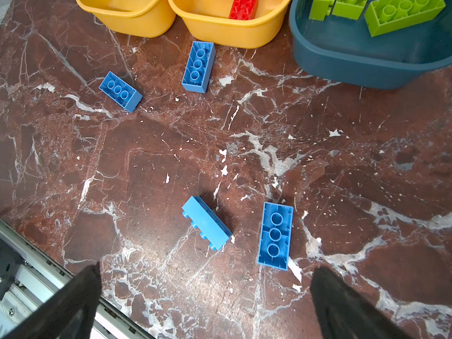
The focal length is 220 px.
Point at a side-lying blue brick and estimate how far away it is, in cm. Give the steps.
Pixel: (201, 59)
Edges: (192, 91), (205, 41)
Apparent span = √((205 - 192)² + (91 - 41)²) = 52 px
True span ≈ 7.2 cm
Depth = focal length × true span / apparent span = 220 × 7.2 / 52 = 30.5 cm
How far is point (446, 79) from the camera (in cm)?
24.3
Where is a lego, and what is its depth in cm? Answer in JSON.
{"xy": [413, 6], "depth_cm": 24.5}
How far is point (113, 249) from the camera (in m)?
0.312
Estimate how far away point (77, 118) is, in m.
0.373
